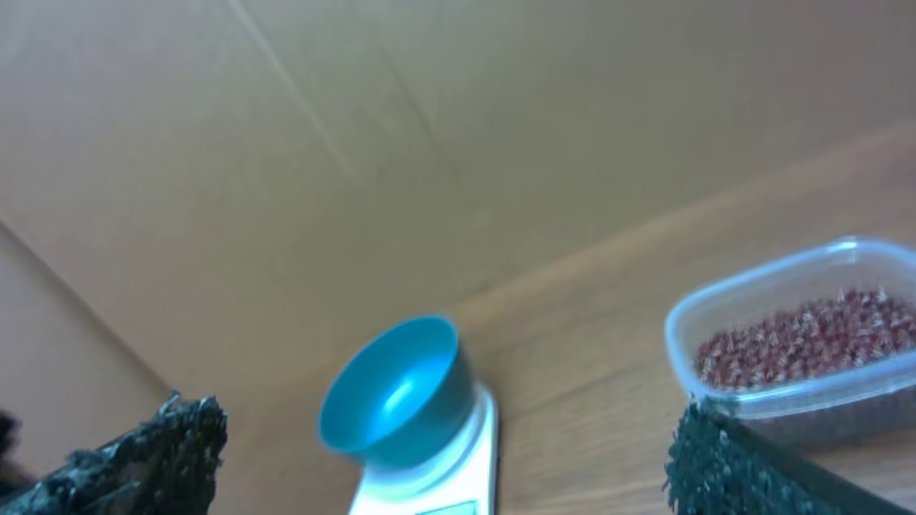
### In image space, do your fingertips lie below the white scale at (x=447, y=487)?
No.

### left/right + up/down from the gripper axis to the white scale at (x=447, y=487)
Left by 0.8 cm, down by 28.8 cm.

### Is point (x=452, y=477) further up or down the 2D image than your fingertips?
Down.

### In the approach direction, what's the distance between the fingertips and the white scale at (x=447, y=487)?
About 21.8 cm.

